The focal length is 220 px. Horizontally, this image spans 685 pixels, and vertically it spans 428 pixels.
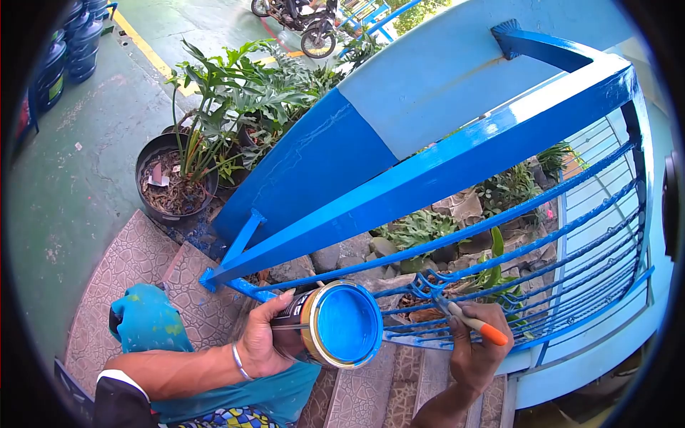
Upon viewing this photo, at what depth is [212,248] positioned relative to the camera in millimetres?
920

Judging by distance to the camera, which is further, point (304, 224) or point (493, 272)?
point (493, 272)

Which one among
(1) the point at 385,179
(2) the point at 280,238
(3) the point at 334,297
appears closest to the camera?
(1) the point at 385,179

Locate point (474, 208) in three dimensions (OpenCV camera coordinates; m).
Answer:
(0.976, 0.008, 1.446)

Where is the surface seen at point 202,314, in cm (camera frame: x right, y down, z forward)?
(-51.6, 38.8, 60.0)

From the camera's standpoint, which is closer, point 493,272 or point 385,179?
point 385,179

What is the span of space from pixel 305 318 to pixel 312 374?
46.9 cm

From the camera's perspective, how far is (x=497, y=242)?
69.6cm

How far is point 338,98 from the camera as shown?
421 mm

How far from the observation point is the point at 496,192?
1.357 meters

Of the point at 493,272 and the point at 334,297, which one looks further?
the point at 493,272

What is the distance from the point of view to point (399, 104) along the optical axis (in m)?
0.398

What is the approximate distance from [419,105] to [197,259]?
2.825ft

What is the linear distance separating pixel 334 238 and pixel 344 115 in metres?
0.292

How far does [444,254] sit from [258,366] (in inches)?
63.96

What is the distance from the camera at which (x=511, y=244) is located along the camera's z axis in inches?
43.20

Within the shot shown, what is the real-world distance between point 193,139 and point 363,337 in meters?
0.801

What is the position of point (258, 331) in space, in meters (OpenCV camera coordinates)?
(-0.112, 0.160, 0.234)

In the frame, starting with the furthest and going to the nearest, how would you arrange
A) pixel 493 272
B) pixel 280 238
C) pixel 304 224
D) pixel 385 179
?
1. pixel 493 272
2. pixel 280 238
3. pixel 304 224
4. pixel 385 179

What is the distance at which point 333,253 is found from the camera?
1.112 metres

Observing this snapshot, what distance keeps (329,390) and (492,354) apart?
0.630 metres

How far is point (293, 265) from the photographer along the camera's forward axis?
940 millimetres

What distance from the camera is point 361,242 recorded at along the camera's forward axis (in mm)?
1443
